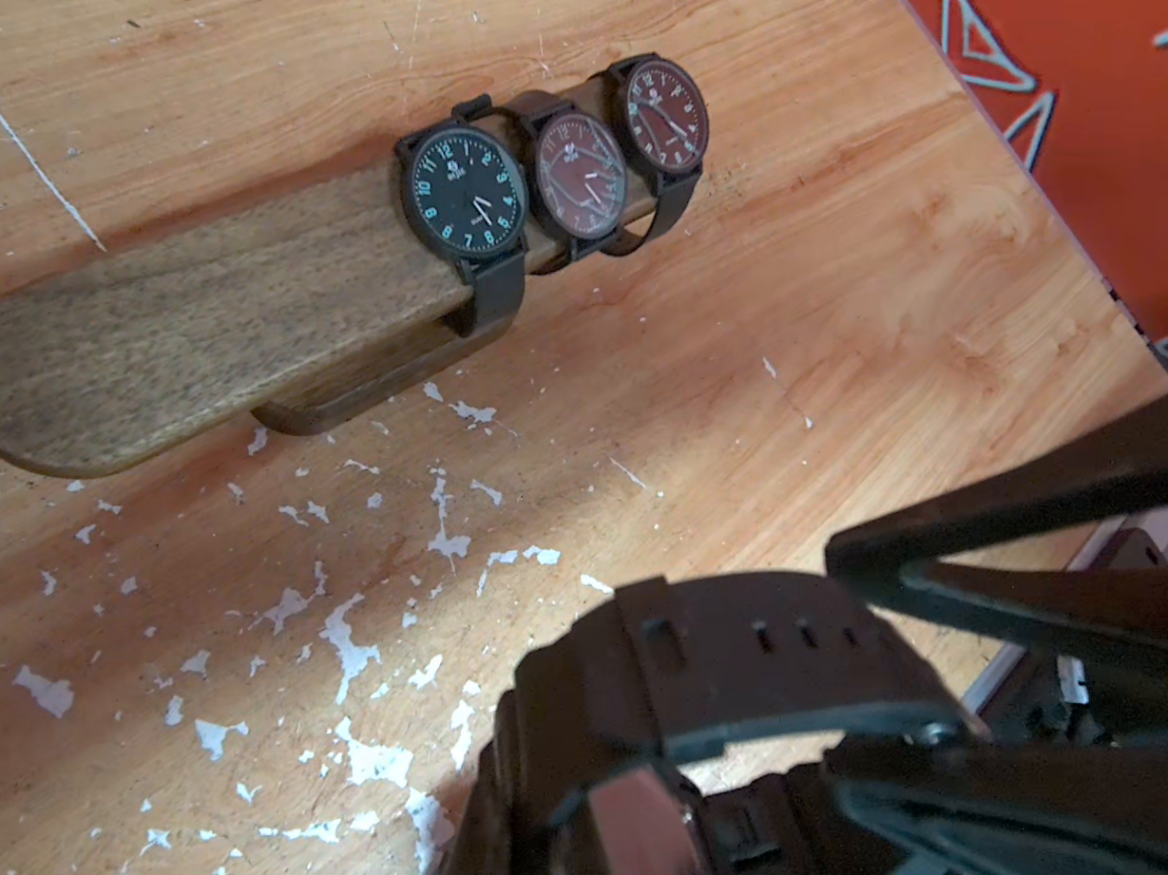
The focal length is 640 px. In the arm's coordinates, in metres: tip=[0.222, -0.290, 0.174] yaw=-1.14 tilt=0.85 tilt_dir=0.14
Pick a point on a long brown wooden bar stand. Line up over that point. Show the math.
Long brown wooden bar stand: pixel (196, 333)
Where the gripper would land: (399, 736)
Error right in the image ≈ -0.072 m
Error up in the image ≈ 0.102 m
Image right, in the arm's axes = (cos(yaw), sin(yaw)) = (cos(-1.14), sin(-1.14)) = (0.418, -0.909)
Image up, in the arm's axes = (-sin(yaw), cos(yaw)) = (0.909, 0.418)
Move = error right × image right + error up × image up = -0.072 × (0.418, -0.909) + 0.102 × (0.909, 0.418) = (0.063, 0.108) m
Target = tip + move = (0.222, -0.290) + (0.063, 0.108) = (0.285, -0.182) m
Length of the move = √(0.063² + 0.108²) = 0.125 m
Lined up before moving (within 0.02 m)? 0.125 ≥ 0.02, so no
